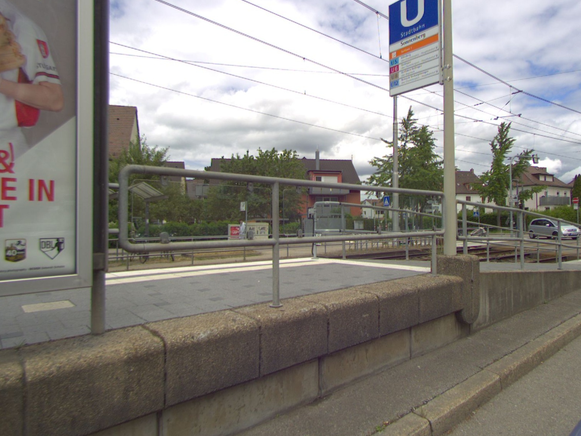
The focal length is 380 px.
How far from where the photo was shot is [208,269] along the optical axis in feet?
39.0

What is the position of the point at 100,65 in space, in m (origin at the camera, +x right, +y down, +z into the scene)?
(-0.97, -0.76, 1.98)

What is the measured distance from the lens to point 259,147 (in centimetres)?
3594

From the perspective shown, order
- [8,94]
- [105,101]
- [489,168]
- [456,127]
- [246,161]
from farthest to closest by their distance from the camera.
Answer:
[489,168] → [246,161] → [456,127] → [105,101] → [8,94]

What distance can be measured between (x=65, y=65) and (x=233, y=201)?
3210 centimetres

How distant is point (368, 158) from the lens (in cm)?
3686

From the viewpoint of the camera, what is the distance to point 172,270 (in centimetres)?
1130

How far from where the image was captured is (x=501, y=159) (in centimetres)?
4470

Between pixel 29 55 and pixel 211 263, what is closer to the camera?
pixel 29 55

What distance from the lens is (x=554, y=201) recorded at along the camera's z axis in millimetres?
60435

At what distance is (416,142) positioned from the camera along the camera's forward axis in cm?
4121

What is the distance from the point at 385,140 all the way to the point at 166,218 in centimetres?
2261

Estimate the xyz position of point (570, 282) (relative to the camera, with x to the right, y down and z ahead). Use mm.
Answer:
(4955, 1100, 6607)

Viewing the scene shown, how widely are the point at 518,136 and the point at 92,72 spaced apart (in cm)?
5342

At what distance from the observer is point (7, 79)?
5.75ft

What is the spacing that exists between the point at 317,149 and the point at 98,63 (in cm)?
4863

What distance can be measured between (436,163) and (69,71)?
42.0m

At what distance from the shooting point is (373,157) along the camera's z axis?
37158 millimetres

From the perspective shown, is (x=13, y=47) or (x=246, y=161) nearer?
(x=13, y=47)

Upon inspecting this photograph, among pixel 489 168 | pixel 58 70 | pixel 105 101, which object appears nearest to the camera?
pixel 58 70

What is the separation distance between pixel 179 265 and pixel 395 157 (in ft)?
44.3

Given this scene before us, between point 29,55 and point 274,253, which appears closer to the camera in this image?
point 29,55

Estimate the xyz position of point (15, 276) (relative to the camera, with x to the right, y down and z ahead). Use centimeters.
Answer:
(-728, 148, 1038)
